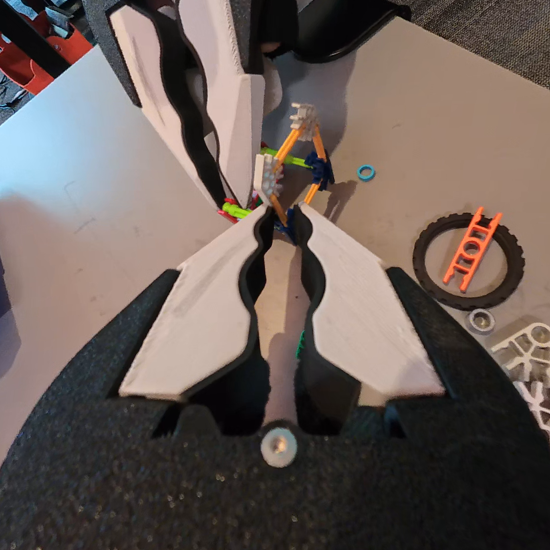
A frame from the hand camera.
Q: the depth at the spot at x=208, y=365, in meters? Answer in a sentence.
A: The range from the camera to the spot at x=208, y=365 is 0.071 metres.
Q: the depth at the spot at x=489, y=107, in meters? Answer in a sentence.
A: The range from the camera to the spot at x=489, y=107 is 0.161 metres.
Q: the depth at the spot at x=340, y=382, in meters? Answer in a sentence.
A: The range from the camera to the spot at x=340, y=382 is 0.070 metres.
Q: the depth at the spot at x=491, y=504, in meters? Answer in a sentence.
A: The range from the camera to the spot at x=491, y=504 is 0.048 metres.
